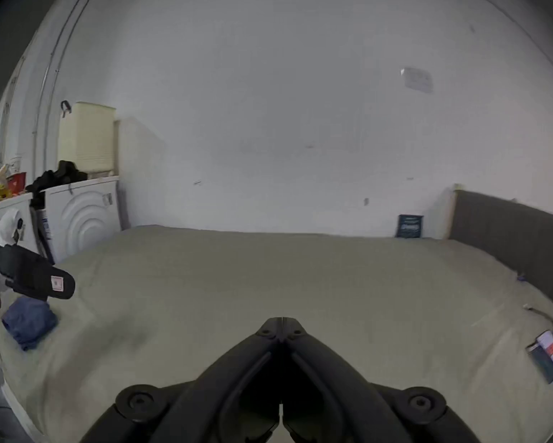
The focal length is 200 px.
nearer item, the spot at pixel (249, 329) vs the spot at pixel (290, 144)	spot at pixel (249, 329)
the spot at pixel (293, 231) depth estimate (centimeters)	114.8
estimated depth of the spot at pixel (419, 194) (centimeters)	101.7
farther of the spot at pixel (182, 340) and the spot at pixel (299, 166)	spot at pixel (299, 166)
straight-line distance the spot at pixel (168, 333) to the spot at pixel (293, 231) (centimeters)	88.0
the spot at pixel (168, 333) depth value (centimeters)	35.0
